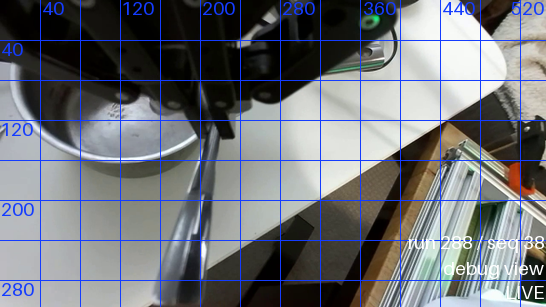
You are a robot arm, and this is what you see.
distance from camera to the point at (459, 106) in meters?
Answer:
approximately 0.465 meters
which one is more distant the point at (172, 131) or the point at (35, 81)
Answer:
the point at (172, 131)
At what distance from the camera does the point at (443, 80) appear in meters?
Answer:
approximately 0.482 meters
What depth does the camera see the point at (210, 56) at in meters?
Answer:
approximately 0.092 meters
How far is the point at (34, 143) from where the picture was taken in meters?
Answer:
approximately 0.290 meters
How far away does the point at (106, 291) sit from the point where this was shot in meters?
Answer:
approximately 0.259 meters
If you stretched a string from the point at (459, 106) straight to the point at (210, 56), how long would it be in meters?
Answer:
approximately 0.480 meters
